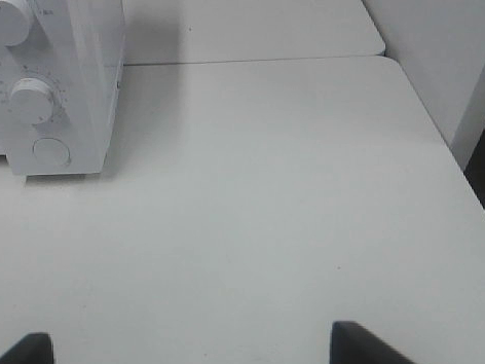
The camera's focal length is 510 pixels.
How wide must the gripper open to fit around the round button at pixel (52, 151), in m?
0.034 metres
